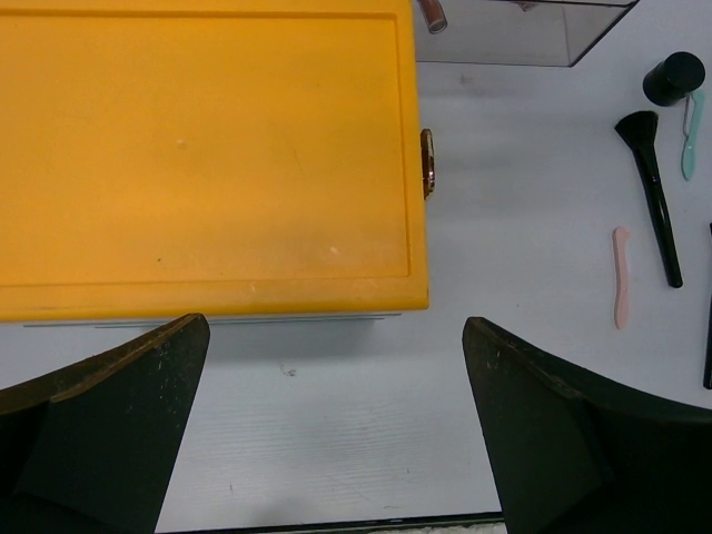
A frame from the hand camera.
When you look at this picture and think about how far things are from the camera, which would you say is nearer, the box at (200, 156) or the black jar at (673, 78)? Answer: box
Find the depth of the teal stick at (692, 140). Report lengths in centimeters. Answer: 46.7
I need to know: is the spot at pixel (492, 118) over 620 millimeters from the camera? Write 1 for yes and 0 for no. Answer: 0
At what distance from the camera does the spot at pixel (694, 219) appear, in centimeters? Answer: 45.6
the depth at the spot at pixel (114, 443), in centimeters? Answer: 9.2
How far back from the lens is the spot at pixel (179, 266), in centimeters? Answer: 19.4
